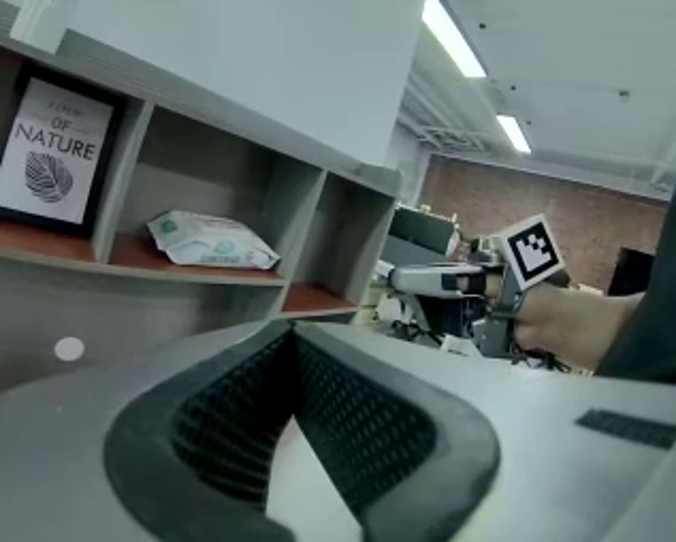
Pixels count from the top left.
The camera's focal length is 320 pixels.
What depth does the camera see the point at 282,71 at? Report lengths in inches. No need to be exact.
21 inches, roughly.
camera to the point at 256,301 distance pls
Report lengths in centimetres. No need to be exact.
Maybe 62 centimetres.
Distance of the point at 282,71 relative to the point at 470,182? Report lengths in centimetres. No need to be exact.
Around 483 centimetres, point to point.
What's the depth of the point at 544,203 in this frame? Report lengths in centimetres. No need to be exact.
The depth is 424 centimetres.
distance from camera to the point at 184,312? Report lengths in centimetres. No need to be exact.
Around 60 centimetres.
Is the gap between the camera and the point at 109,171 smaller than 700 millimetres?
yes
